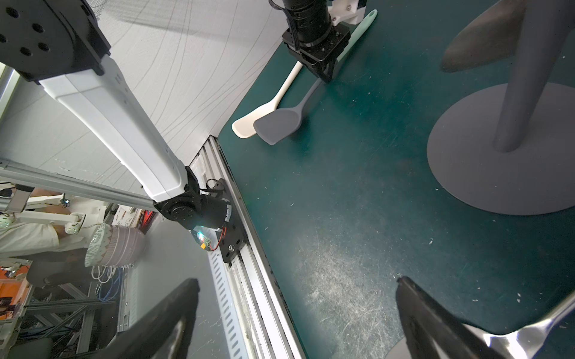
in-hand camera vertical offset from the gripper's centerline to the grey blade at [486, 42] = up by 10.4 centimeters
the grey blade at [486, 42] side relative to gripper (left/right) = right
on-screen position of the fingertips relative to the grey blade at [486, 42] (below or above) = below
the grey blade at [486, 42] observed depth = 15.4 centimeters
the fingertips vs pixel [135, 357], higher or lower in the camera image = higher
